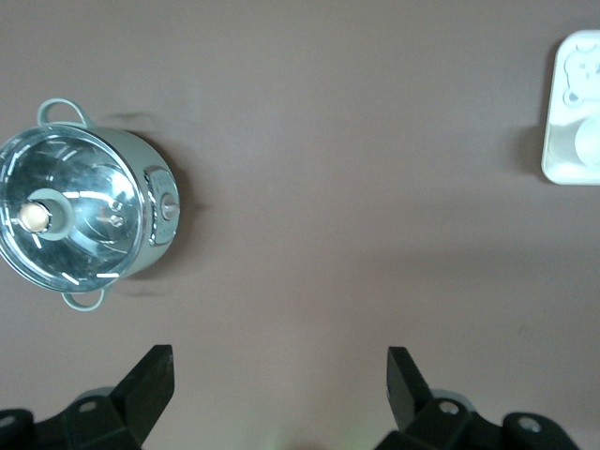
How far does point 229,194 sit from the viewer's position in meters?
0.623

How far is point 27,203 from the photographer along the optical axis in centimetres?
45.7

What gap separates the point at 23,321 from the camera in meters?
0.698

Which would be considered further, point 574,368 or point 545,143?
point 574,368

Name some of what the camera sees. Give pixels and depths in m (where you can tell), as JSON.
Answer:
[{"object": "grey-green pot", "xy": [80, 217]}, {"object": "tray", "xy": [567, 121], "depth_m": 0.556}, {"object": "cup", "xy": [589, 141]}]

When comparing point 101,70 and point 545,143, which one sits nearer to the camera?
point 545,143

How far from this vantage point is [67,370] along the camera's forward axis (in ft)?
2.327

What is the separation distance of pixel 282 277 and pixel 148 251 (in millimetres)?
224

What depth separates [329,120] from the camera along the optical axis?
588mm

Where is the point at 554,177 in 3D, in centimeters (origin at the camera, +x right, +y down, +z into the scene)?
(39.4, -8.1, 56.4)

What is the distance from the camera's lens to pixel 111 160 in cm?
52.9

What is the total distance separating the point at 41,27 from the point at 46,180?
0.890ft

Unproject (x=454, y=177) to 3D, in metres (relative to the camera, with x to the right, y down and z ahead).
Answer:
(0.245, -0.083, 0.587)

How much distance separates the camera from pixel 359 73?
0.572m

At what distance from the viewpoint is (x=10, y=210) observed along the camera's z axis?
51.9 centimetres

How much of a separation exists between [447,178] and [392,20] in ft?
0.855

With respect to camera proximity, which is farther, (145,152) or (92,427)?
(145,152)

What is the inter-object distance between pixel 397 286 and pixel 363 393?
0.213 metres
